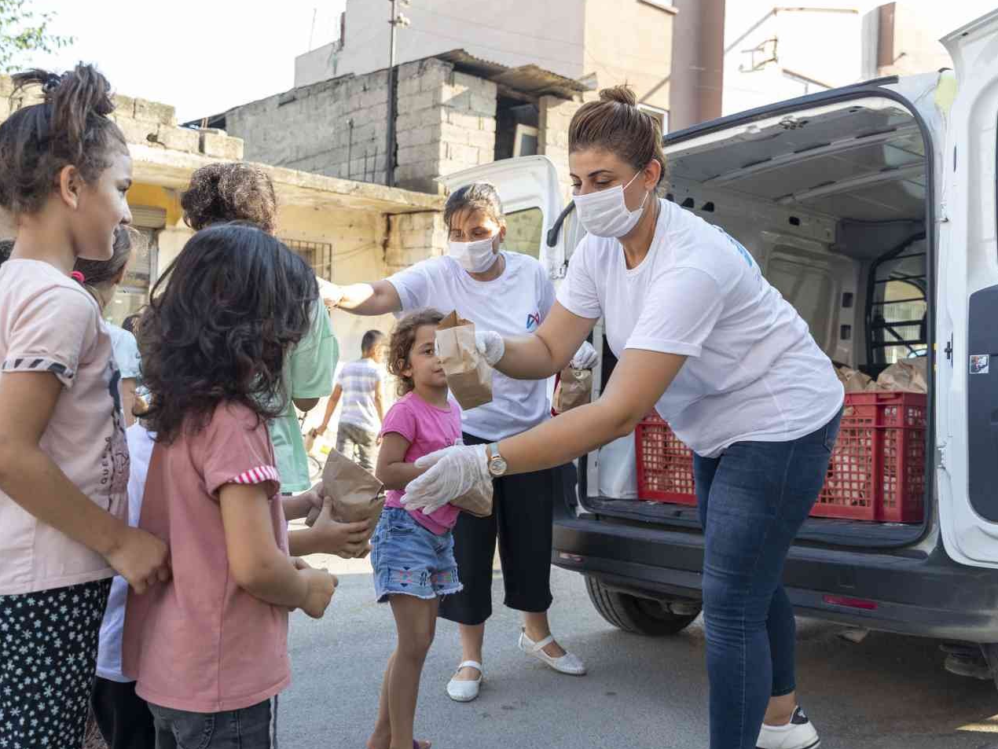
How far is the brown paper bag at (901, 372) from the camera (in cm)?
453.5
